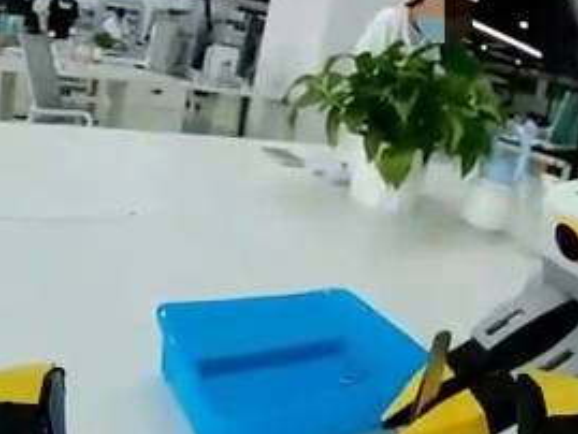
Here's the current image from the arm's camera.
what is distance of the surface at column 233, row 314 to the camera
The camera is separated from the surface at column 233, row 314 by 0.336 m.
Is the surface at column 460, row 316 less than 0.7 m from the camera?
yep
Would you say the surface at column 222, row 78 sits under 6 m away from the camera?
yep
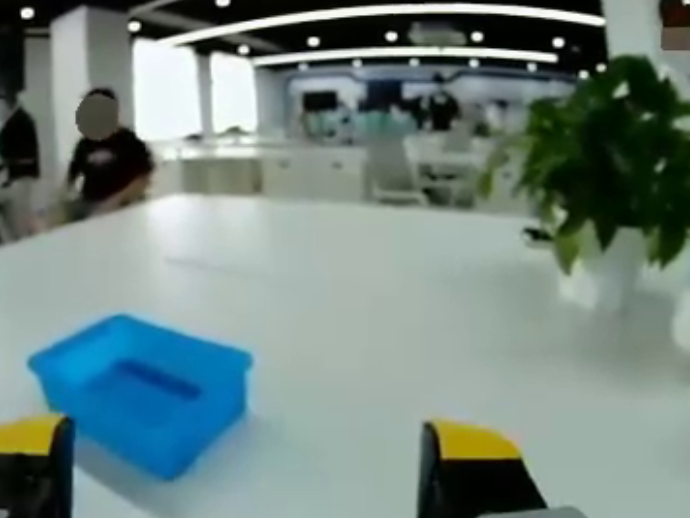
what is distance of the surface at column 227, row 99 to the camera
The camera is separated from the surface at column 227, row 99 by 4.782 m.
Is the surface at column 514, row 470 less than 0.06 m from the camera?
nope
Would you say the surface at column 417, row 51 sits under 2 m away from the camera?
nope
